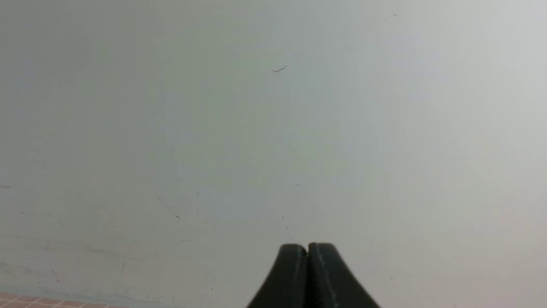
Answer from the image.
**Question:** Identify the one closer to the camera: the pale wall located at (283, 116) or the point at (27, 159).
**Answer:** pale wall located at (283, 116)

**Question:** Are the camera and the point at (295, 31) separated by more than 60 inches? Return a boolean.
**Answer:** false

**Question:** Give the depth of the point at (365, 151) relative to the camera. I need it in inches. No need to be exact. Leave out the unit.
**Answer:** 30

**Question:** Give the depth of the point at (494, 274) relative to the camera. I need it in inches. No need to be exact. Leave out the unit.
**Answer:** 29

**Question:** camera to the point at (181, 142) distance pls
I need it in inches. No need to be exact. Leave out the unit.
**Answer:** 32

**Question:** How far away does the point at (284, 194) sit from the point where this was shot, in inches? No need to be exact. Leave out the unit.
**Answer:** 31

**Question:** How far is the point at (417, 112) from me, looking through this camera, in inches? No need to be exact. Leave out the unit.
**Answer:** 28

